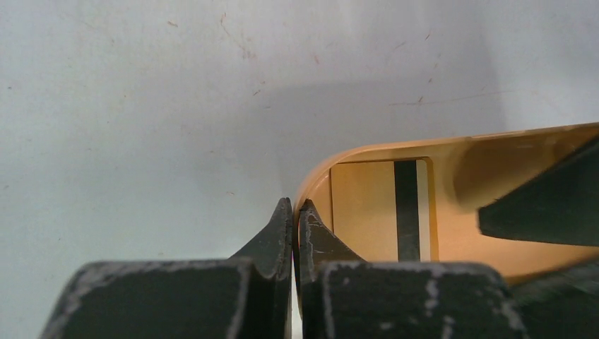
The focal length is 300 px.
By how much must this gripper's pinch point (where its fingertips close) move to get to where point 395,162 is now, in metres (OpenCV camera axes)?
(0.053, -0.022, 0.016)

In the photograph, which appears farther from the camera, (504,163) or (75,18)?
(75,18)

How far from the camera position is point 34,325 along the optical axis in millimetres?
167

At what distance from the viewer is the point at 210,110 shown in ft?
0.681

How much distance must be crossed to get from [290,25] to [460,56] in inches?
5.75

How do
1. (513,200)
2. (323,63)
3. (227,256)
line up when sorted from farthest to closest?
(323,63)
(227,256)
(513,200)

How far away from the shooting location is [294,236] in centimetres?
10.4

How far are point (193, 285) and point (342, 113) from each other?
0.205 meters

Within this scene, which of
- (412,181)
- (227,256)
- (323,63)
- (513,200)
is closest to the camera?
(513,200)

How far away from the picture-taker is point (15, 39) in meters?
0.193

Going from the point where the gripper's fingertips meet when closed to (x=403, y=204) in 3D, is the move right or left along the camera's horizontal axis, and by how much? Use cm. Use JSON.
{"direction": "right", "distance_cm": 5.9}

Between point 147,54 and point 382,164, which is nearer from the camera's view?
point 382,164

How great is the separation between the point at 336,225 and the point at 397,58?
0.156 meters

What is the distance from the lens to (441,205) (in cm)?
17.3

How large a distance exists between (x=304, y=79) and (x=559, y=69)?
23.9 centimetres

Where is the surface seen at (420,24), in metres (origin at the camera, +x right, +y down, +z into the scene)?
(0.101, -0.123, 0.255)

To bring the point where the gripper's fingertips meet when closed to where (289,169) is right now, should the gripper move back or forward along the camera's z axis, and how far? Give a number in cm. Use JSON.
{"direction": "forward", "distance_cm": 6.0}

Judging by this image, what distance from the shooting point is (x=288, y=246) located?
0.091 meters

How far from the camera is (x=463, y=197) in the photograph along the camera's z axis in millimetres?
174

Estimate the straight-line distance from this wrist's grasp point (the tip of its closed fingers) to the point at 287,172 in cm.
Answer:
6.2

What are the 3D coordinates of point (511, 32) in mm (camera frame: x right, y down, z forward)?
(191, -125, 272)

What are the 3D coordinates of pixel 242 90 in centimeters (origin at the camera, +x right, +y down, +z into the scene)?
(-4.1, -5.7, 21.5)

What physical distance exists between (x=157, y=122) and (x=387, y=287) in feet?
0.663

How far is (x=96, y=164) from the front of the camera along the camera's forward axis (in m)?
0.188

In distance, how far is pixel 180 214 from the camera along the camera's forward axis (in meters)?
0.191

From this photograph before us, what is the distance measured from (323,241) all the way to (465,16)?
10.74 inches
